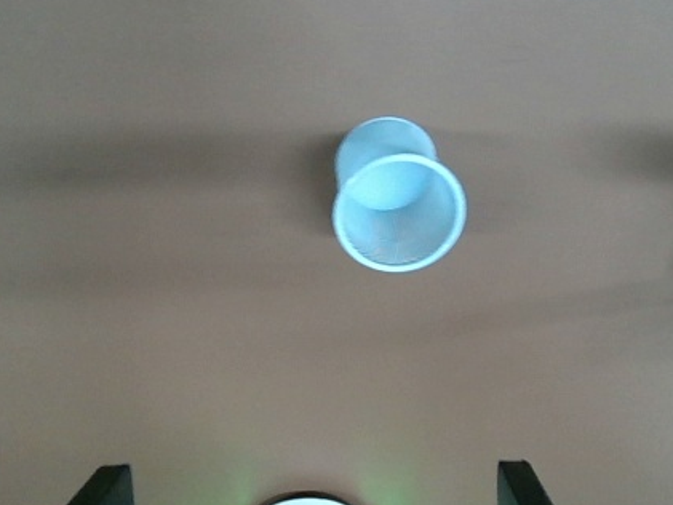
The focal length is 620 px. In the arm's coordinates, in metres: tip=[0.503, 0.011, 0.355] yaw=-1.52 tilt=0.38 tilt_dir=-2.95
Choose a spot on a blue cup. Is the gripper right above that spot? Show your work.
Blue cup: at (402, 203)
Where the gripper would land: (310, 105)
Gap right in the image ≈ 0.074 m
Gap up in the image ≈ -0.084 m
Image right, in the arm's axes = (cos(yaw), sin(yaw)) = (cos(-1.52), sin(-1.52)) = (0.051, -0.999)
Image up, in the arm's axes = (-sin(yaw), cos(yaw)) = (0.999, 0.051)
Move = gap right * image right + gap up * image up = 0.074 * (0.051, -0.999) + (-0.084) * (0.999, 0.051) = (-0.080, -0.078) m
New position = tip + move = (0.503, 0.011) + (-0.080, -0.078) = (0.423, -0.067) m
Length of the move = sqrt((-0.080)^2 + (-0.078)^2) = 0.112 m
Lined up (within 0.02 m)? 0.112 >= 0.02, so no
